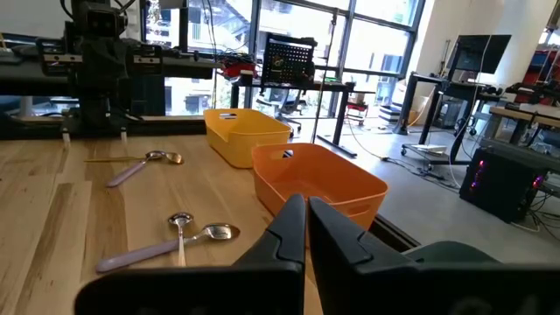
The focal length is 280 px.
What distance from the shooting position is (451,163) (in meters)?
3.18

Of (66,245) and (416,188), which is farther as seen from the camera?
(416,188)

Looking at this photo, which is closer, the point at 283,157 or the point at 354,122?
the point at 283,157

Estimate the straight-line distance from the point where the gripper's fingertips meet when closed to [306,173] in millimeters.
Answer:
417

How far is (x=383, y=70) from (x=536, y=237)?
3.50 metres

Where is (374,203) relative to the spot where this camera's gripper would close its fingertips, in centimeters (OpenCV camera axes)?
(10.3, 4.1, 25.2)

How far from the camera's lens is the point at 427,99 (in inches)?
192.57

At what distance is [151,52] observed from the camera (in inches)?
20.70

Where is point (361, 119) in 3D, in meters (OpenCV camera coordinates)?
(1.227, -0.606, 4.545)

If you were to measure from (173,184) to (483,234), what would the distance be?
2.38 meters

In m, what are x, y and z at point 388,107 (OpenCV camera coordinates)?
(1.829, -0.883, 4.988)

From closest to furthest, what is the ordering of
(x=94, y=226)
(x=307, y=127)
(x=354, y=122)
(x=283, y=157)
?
(x=94, y=226), (x=283, y=157), (x=307, y=127), (x=354, y=122)

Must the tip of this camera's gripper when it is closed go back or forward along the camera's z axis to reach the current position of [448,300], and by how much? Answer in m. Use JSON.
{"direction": "back", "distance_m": 0.073}

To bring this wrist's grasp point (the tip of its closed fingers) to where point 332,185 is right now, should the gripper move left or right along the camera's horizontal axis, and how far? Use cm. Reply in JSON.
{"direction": "right", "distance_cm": 7.0}

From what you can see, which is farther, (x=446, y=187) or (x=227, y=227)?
(x=446, y=187)

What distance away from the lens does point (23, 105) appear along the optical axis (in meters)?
1.57

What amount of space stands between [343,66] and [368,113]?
944mm

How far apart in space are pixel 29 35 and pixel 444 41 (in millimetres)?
5723

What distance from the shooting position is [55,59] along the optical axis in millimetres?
436

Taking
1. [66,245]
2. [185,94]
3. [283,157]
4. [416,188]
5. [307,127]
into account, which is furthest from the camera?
[307,127]

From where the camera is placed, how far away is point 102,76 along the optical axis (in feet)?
1.51

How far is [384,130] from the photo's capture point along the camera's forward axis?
4.59 m

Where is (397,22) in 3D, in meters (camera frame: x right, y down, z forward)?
(1.886, -2.267, 4.720)

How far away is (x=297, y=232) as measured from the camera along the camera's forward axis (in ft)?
0.24

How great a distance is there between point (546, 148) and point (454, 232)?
6.567ft

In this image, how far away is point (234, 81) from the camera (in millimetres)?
2525

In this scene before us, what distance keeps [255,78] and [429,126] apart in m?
2.38
